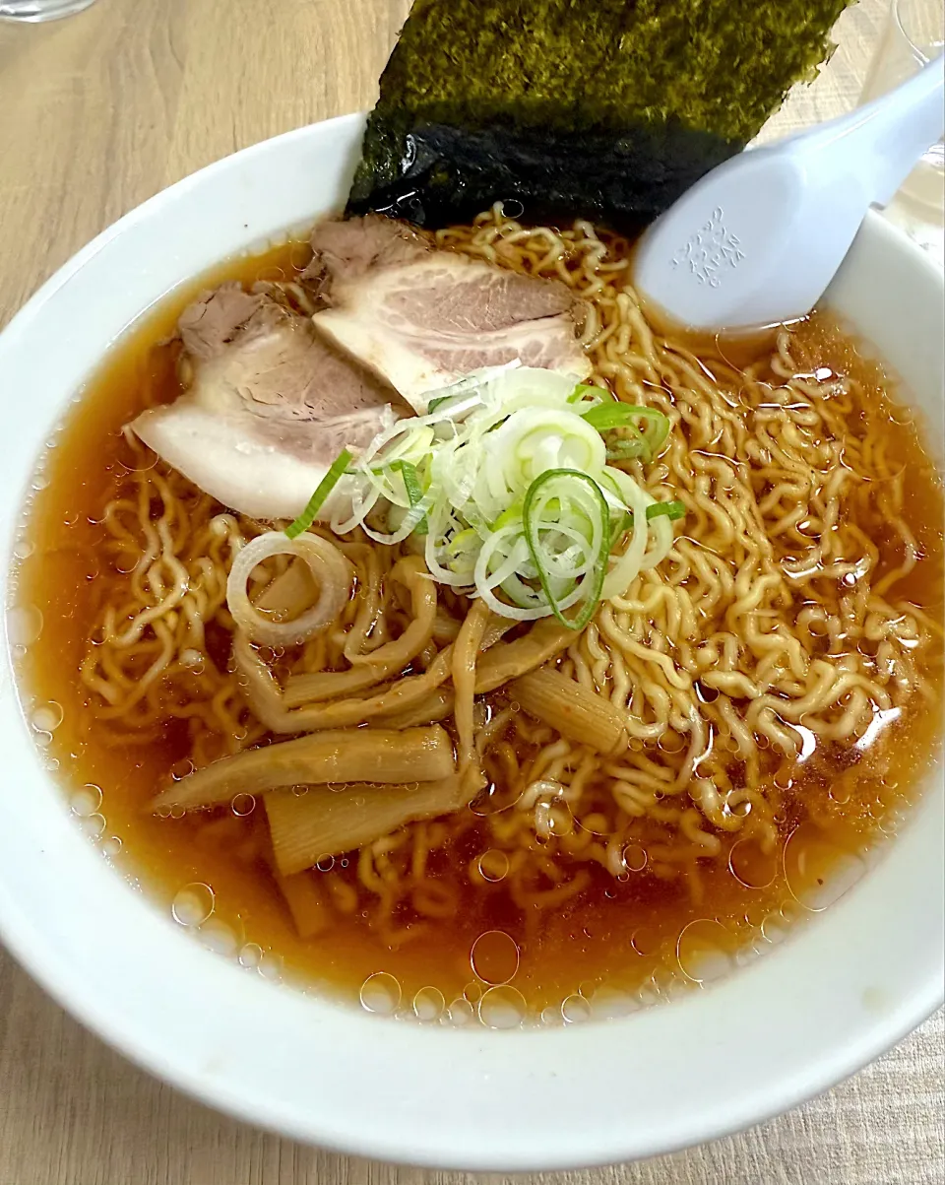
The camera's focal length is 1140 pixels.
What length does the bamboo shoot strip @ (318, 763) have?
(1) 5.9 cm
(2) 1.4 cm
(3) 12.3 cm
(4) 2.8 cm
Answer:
(1) 5.9 cm
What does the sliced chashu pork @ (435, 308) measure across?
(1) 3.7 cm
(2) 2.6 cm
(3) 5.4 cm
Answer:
(1) 3.7 cm
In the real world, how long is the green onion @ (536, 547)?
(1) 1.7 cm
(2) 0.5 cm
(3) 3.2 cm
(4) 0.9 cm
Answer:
(3) 3.2 cm
